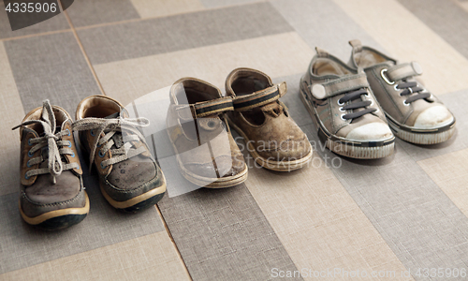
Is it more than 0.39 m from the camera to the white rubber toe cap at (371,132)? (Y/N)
Y
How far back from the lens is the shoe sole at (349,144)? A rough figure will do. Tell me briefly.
0.60 m, roughly.
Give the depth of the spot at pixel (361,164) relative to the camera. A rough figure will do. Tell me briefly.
Close to 0.62 m.
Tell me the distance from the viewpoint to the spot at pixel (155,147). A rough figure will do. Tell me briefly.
Maybe 0.61 m.
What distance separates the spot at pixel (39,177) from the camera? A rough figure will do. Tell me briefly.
I'd say 0.52 m.
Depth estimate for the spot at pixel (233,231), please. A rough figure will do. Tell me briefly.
0.55 m, roughly.
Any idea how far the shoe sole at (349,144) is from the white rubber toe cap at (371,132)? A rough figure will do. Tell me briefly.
About 0.02 m, straight-line.
